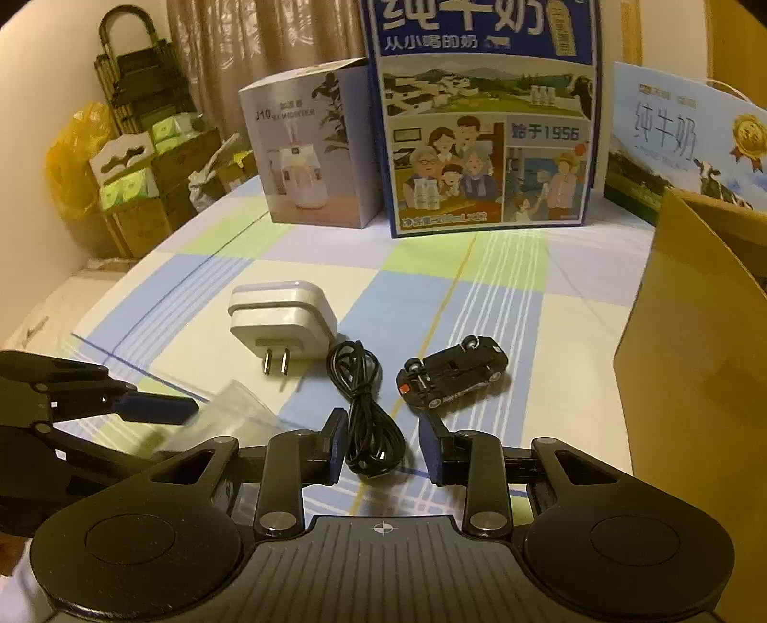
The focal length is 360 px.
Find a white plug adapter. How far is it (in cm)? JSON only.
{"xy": [288, 318], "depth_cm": 20.4}
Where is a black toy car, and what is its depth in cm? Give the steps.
Pixel: (451, 373)
Edge pixels: (399, 393), (503, 351)
Apparent size = sqrt((503 - 399)^2 + (393 - 351)^2) = 112 px
Real size: about 6.6 cm
Distance from the camera = focal length * real size / apparent size = 360 * 6.6 / 112 = 21.2 cm
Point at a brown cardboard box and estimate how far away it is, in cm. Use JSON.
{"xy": [691, 358], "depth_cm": 10.9}
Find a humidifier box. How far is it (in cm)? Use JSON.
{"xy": [310, 126], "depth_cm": 31.7}
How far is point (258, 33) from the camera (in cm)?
104.7
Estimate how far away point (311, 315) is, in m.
0.211
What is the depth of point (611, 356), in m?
0.215
